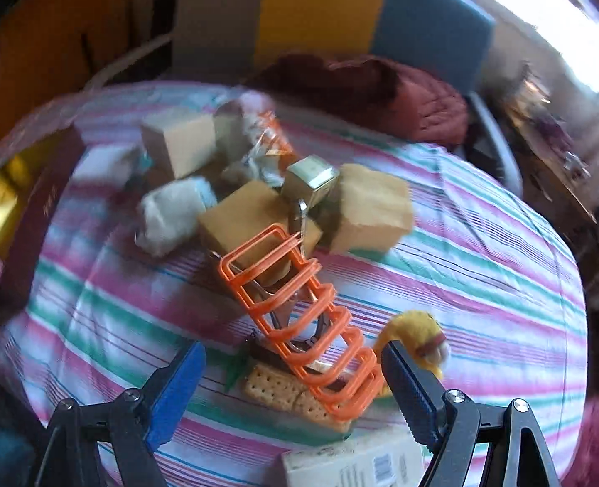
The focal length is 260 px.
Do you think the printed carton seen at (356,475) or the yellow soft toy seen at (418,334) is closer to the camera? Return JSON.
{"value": "printed carton"}

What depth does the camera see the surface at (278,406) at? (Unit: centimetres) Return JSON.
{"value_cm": 15.6}

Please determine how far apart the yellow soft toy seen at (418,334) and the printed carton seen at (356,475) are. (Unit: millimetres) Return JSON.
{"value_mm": 112}

